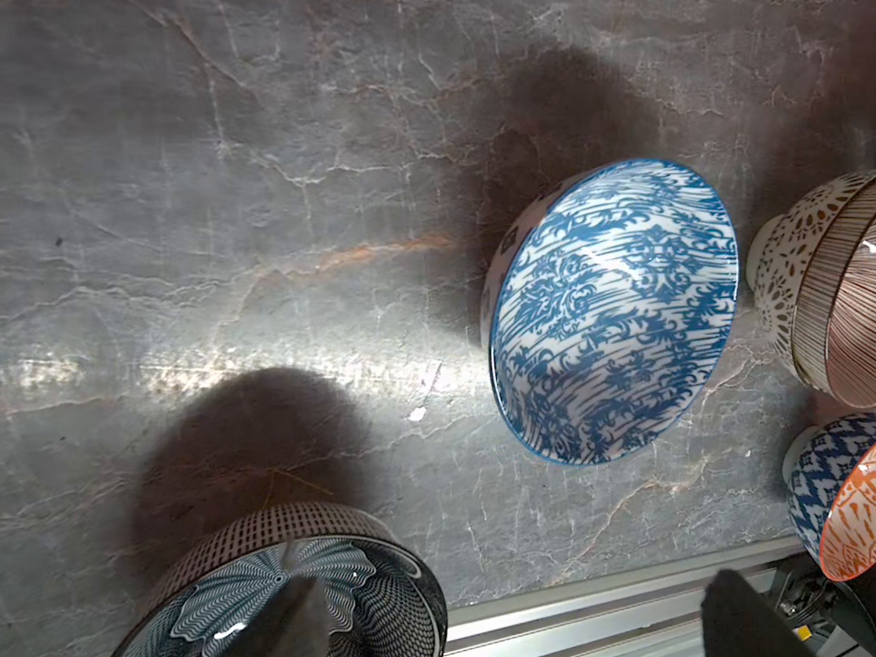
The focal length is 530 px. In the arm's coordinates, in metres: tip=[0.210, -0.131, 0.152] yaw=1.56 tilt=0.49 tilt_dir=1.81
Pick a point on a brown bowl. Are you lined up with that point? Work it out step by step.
Brown bowl: pixel (779, 272)
Where the gripper would land: (351, 319)
Offset right in the picture: about 0.196 m
Offset up in the picture: about 0.001 m
Picture right, in the arm's axes = (cos(yaw), sin(yaw)) = (cos(1.56), sin(1.56)) = (0.011, 1.000)
Picture up, in the arm's axes = (-sin(yaw), cos(yaw)) = (-1.000, 0.011)
Move = offset right * picture right + offset up * picture up = 0.196 * (0.011, 1.000) + 0.001 * (-1.000, 0.011) = (0.001, 0.196) m
New position = tip + move = (0.210, -0.131) + (0.001, 0.196) = (0.211, 0.065) m
Distance to move = sqrt(0.001^2 + 0.196^2) = 0.196 m
Lined up (within 0.02 m)? 0.196 >= 0.02, so no
